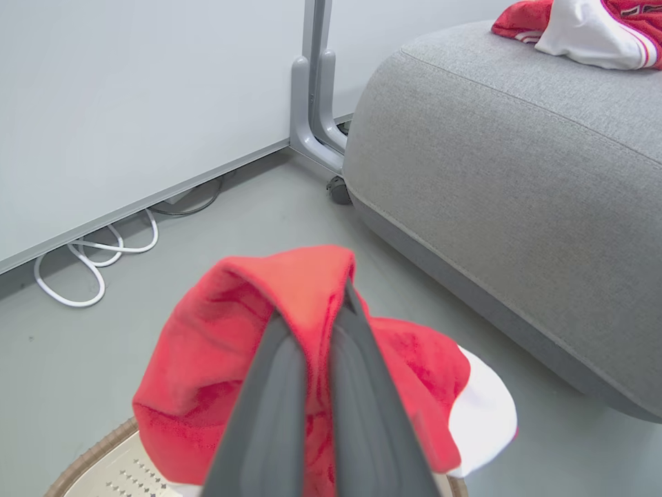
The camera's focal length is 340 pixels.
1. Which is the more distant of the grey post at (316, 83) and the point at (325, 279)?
That would be the grey post at (316, 83).
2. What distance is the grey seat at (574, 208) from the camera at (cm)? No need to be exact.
32 centimeters, roughly.
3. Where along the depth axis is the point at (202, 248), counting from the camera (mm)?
Depth: 594 millimeters.
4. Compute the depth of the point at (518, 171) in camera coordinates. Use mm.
Approximately 345 millimeters.
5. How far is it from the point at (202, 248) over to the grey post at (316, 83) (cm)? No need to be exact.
That's roughly 40 centimeters.
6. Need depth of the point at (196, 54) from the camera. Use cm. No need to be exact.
The depth is 47 centimeters.
